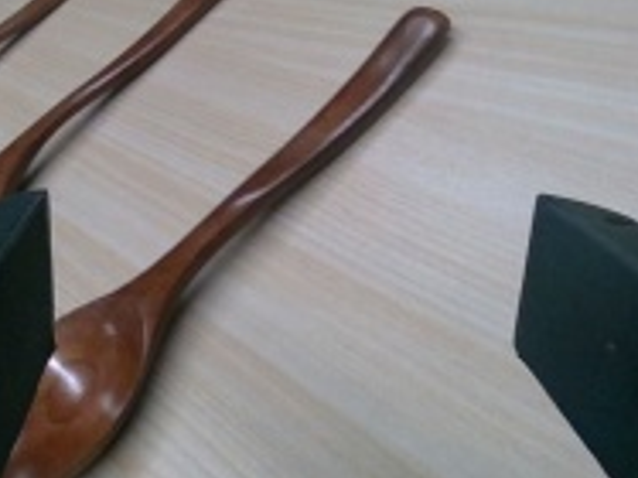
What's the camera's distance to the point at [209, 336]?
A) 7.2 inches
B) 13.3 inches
A)
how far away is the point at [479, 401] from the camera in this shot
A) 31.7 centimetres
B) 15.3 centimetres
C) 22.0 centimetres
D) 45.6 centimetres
B)
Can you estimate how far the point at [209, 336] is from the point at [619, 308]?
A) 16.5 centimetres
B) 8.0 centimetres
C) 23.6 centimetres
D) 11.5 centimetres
D)
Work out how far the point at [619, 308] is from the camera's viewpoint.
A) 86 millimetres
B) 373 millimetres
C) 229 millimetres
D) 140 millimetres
A)
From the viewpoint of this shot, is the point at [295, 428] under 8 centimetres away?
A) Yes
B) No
B)
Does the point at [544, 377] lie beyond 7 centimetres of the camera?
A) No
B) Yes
B)
